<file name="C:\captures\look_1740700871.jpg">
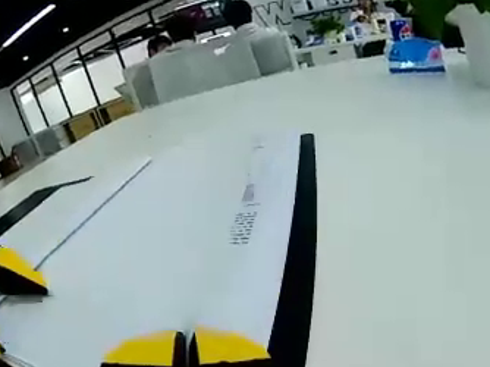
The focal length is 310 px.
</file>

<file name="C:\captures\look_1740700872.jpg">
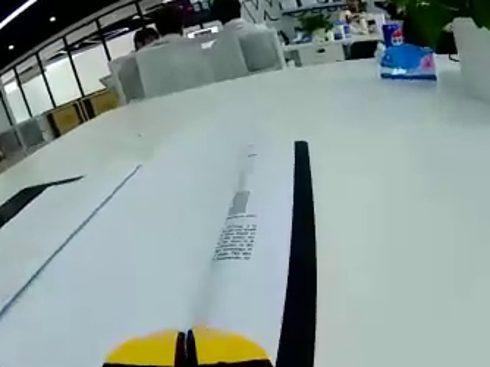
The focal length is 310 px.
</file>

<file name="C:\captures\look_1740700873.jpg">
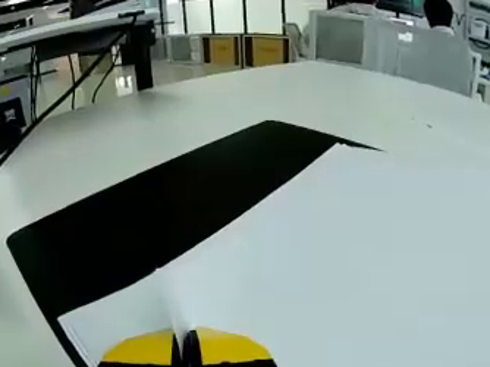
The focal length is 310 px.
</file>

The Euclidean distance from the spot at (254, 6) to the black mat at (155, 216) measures 586.3 cm.
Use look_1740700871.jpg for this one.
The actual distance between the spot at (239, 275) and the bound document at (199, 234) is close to 5.7 cm.
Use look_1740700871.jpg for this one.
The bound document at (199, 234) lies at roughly 20.1 cm from the camera.
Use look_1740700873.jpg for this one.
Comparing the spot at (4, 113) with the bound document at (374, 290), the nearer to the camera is the bound document at (374, 290).
